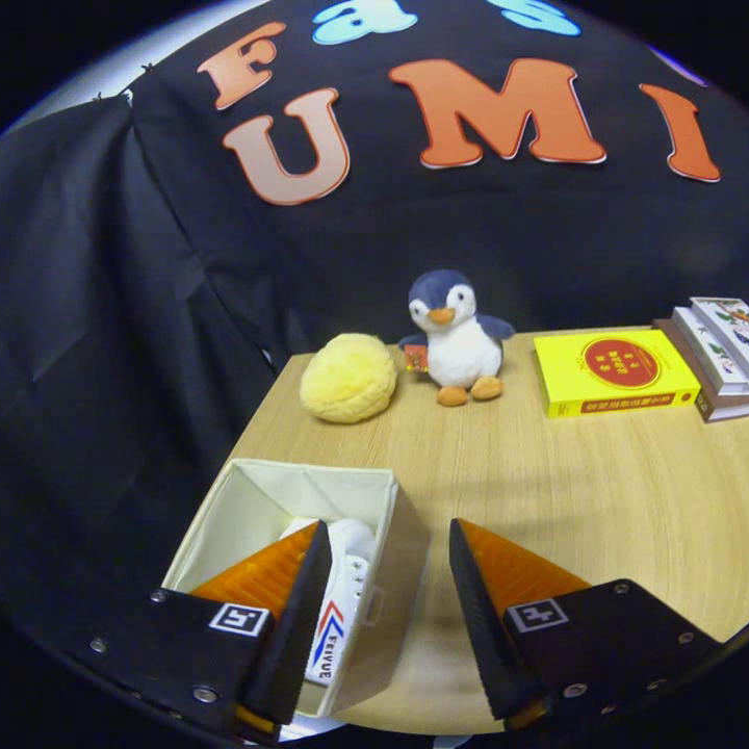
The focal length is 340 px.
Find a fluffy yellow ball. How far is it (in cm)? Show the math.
Pixel: (347, 377)
Edges: (306, 368), (395, 389)
Apparent size = sqrt((395 - 306)**2 + (389 - 368)**2) = 91 px
True size ~ 14.8 cm
Distance = focal length * true size / apparent size = 340 * 14.8 / 91 = 55.3 cm
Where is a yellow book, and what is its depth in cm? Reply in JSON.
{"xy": [613, 371], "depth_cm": 45.2}
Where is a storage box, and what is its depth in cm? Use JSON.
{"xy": [251, 489], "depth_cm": 34.2}
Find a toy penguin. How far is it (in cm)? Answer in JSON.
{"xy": [457, 338], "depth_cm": 50.2}
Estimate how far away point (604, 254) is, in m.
0.538
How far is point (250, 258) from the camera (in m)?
0.828
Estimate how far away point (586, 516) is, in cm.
32.9
